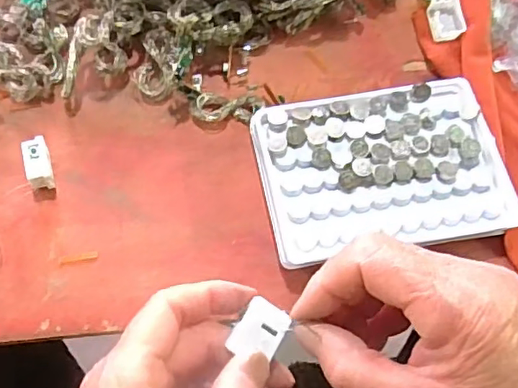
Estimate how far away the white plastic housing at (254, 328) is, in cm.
24.0
